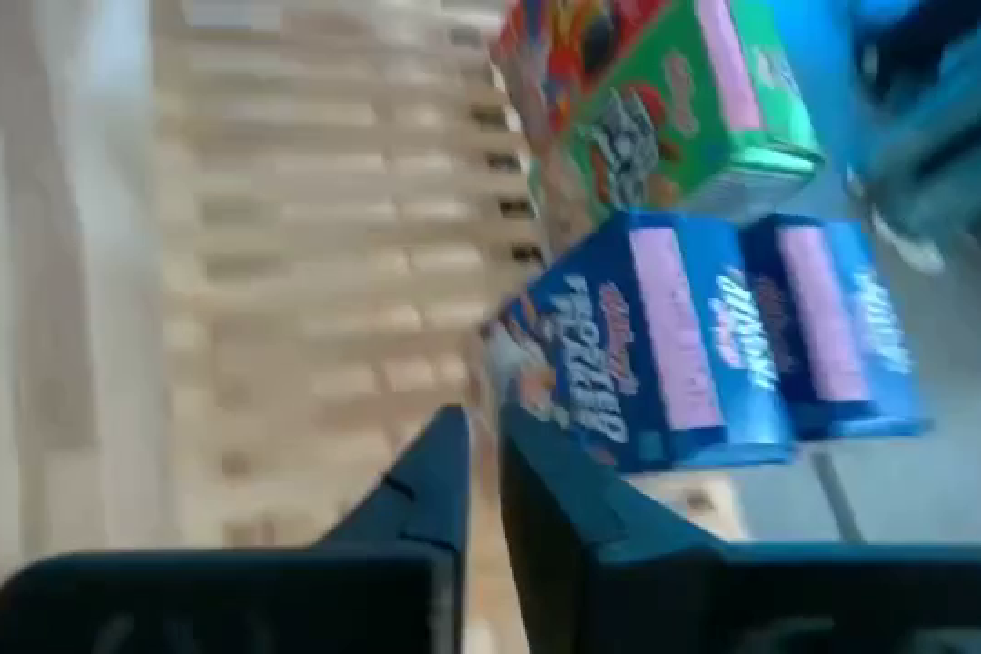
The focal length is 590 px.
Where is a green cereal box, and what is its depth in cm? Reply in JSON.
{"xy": [689, 138], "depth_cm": 20.6}
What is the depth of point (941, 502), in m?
1.802
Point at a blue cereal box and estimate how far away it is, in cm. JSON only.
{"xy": [629, 355], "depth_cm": 15.7}
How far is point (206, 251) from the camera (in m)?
0.419
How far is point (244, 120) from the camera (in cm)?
46.3
